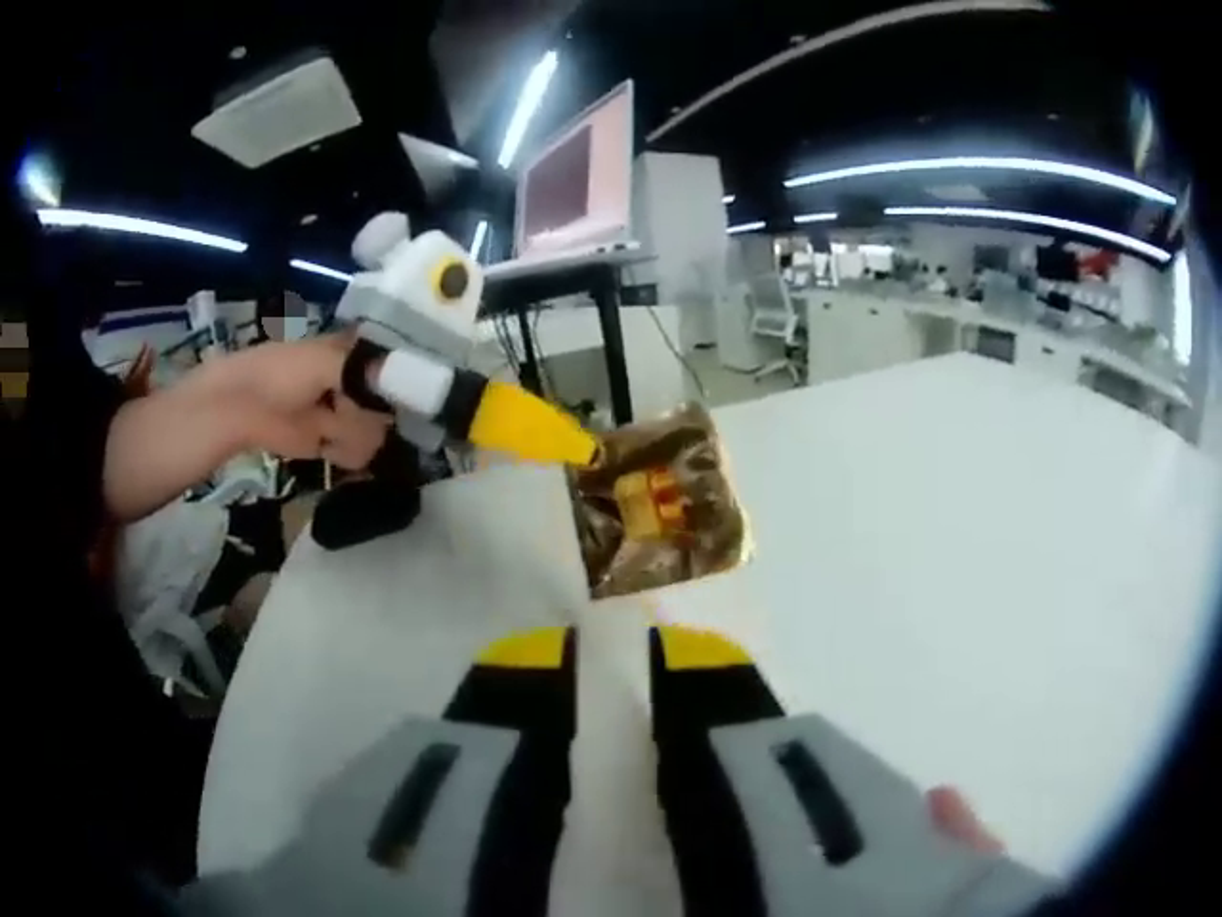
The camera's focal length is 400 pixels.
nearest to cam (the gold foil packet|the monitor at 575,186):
gold foil packet
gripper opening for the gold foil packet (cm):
6
